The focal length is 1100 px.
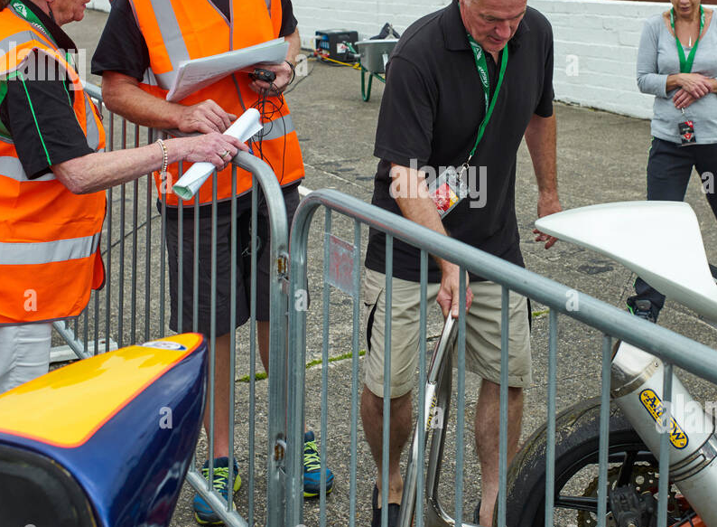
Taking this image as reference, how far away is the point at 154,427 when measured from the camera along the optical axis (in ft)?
6.99

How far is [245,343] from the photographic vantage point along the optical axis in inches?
229

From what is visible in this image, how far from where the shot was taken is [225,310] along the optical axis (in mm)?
3989

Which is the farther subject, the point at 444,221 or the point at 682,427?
the point at 444,221

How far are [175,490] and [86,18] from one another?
2808 centimetres

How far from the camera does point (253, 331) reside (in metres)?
3.91

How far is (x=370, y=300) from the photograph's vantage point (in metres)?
3.70

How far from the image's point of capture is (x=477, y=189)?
3650 mm

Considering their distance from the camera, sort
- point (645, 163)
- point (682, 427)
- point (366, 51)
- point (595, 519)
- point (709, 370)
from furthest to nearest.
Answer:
point (366, 51) > point (645, 163) > point (595, 519) > point (682, 427) > point (709, 370)

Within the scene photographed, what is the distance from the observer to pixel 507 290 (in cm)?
230

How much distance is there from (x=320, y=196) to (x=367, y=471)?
1.68 m

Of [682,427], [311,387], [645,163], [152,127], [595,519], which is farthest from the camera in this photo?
[645,163]

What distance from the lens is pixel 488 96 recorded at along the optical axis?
3552mm

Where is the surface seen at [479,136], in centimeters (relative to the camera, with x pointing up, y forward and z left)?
(42, 358, -40)

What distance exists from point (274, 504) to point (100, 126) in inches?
57.4

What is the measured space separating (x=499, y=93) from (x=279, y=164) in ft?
3.20

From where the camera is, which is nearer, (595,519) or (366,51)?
(595,519)

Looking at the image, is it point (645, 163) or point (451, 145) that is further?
point (645, 163)

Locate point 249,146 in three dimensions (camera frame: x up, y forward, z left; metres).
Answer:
(0.43, 4.09, 0.40)

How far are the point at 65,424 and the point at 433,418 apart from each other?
59.0 inches

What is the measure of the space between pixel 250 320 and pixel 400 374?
82 cm

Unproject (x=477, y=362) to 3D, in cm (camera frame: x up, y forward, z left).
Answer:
(-34, 372, -40)

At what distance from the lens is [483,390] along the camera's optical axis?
3.84 m
